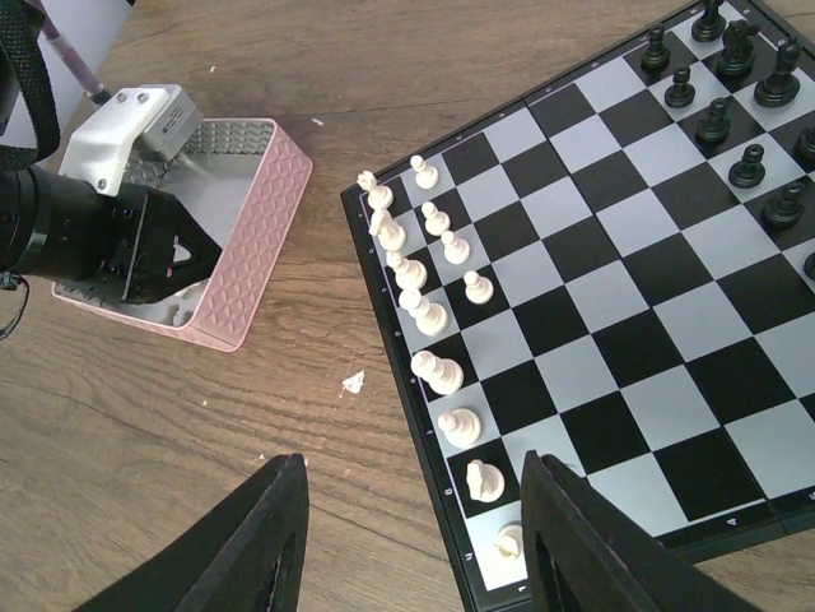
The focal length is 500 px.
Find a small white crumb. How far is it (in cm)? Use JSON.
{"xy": [352, 383], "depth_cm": 32.0}
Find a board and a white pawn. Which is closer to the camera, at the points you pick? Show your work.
Board: pixel (638, 349), depth: about 24.6 cm
White pawn: pixel (425, 172), depth: about 32.5 cm
Compare the depths: 24.6 < 32.5
Closer: board
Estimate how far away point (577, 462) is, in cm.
23.9
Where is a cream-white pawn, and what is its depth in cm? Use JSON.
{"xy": [411, 273], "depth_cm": 29.9}
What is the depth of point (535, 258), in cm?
28.5
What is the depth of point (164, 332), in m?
0.361
